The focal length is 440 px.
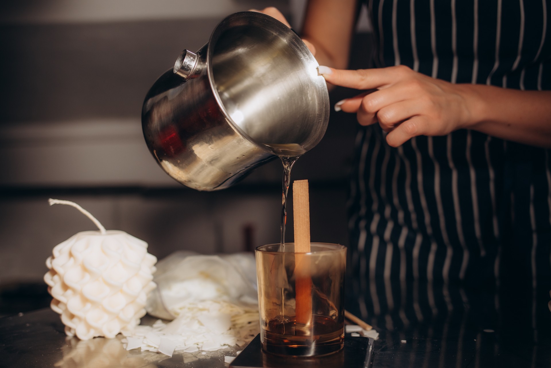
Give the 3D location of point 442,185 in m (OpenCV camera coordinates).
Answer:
(0.42, 0.00, 1.10)

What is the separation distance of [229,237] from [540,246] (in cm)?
133

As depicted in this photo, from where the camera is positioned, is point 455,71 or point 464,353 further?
point 455,71

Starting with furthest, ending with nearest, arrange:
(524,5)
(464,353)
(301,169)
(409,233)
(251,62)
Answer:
(301,169) → (409,233) → (524,5) → (251,62) → (464,353)

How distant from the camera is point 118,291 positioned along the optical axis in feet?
2.22

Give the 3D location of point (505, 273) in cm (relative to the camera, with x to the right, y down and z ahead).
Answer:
(58, 23, 111)

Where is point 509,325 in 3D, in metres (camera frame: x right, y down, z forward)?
(0.36, 0.22, 0.68)

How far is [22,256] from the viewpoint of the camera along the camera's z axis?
6.82 feet

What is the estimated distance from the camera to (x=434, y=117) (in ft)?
2.44

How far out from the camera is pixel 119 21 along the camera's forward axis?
6.76 feet

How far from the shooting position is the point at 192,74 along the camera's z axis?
23.2 inches

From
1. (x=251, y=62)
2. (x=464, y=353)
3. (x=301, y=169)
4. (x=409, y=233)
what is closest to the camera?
(x=464, y=353)

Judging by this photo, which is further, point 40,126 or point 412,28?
point 40,126

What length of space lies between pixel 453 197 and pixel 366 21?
1179 mm

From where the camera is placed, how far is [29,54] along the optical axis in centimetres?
210

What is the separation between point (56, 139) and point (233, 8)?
1041 millimetres

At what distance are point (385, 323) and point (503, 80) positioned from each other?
2.17 feet

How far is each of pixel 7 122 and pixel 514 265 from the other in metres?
2.19

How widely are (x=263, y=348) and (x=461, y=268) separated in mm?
742

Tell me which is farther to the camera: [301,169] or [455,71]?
[301,169]

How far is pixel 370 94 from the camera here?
2.43ft

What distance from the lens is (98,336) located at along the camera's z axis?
2.25ft

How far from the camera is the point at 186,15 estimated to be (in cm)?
203
